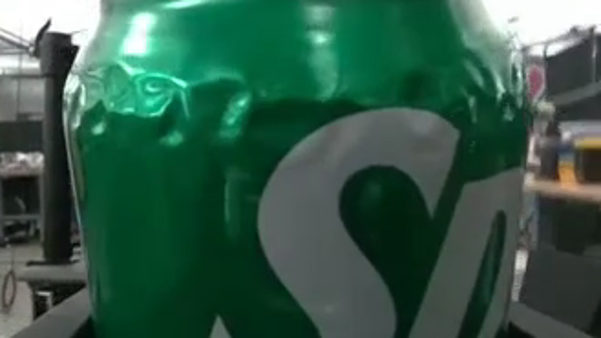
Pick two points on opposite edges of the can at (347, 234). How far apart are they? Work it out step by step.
Actual size ~ 5.6 cm
Endpoints: (83, 234), (516, 234)
Size in pixels = 516 - 83 = 433 px
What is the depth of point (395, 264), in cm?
6.7
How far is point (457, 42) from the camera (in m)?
0.065
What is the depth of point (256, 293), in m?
0.068
